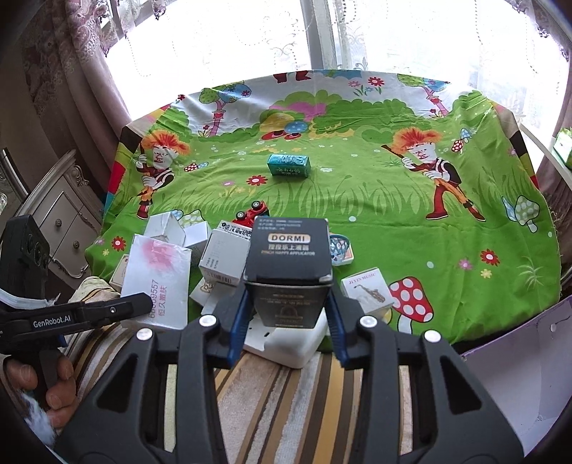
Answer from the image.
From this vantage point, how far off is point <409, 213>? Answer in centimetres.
28.4 centimetres.
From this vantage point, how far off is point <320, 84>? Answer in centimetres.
50.6 centimetres.
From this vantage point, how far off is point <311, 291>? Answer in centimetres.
9.4 centimetres.
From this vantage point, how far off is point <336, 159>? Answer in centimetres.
40.1 centimetres.
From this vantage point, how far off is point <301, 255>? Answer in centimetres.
9.8 centimetres.
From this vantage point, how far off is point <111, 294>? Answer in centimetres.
21.9 centimetres.
